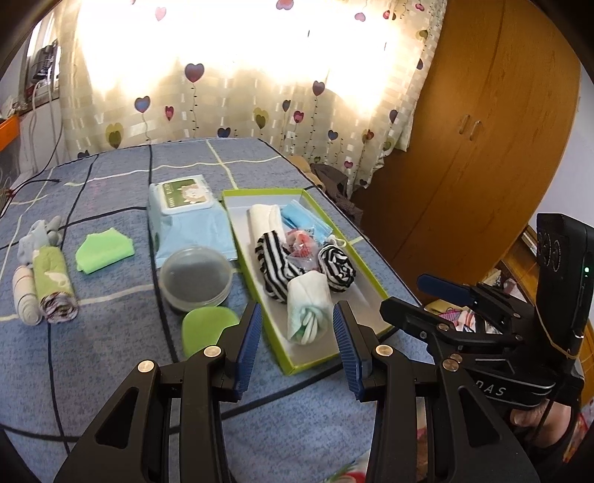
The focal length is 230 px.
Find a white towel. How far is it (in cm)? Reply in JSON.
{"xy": [310, 307], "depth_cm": 21.0}
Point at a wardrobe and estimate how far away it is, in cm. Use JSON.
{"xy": [446, 205], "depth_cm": 79.8}
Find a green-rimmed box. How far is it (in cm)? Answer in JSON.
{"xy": [366, 294], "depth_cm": 29.6}
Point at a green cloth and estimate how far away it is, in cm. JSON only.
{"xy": [104, 249], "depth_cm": 22.0}
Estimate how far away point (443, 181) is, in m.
0.783
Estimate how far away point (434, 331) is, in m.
0.110
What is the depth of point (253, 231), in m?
0.337
